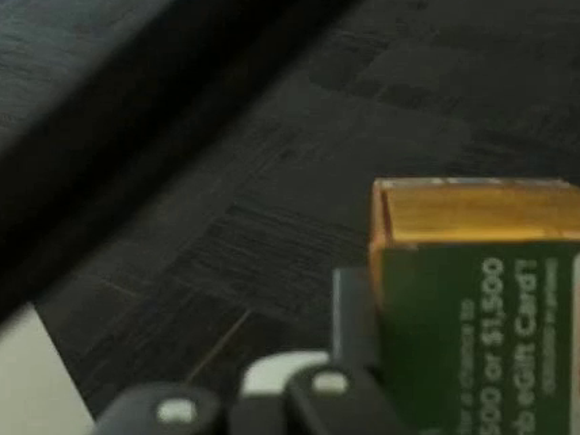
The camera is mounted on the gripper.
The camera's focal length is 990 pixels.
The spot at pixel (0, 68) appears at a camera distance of 2.5 m.
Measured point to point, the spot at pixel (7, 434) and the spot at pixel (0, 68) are 2.1 m apart.
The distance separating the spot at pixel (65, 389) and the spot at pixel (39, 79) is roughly 2.0 m.
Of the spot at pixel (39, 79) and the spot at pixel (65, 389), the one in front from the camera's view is the spot at pixel (65, 389).
